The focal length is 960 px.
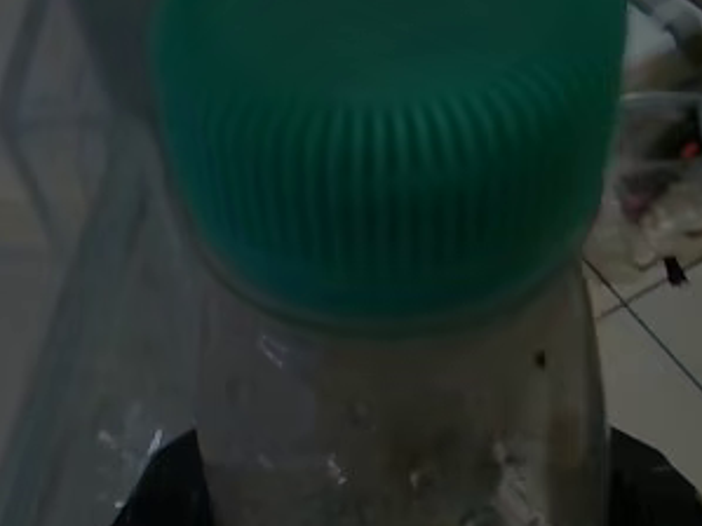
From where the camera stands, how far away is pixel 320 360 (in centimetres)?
7.3

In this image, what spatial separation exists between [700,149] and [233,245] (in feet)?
3.317

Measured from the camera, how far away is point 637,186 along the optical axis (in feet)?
3.297

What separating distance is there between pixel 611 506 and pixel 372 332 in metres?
0.026

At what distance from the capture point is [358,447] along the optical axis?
0.073m

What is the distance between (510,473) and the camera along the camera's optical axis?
7.4 centimetres

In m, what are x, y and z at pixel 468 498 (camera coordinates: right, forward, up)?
(0.009, 0.074, -0.019)

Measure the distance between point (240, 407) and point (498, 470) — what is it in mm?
21

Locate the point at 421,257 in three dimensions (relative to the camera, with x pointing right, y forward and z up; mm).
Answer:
(5, 71, 0)

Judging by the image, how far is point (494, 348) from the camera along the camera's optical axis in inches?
2.84

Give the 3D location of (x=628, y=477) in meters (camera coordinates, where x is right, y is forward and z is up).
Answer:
(0.023, 0.077, -0.018)

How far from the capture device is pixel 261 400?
0.245 ft

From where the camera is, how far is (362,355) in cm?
7.2

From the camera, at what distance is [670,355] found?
91.7cm

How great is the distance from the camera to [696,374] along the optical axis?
90.5 centimetres
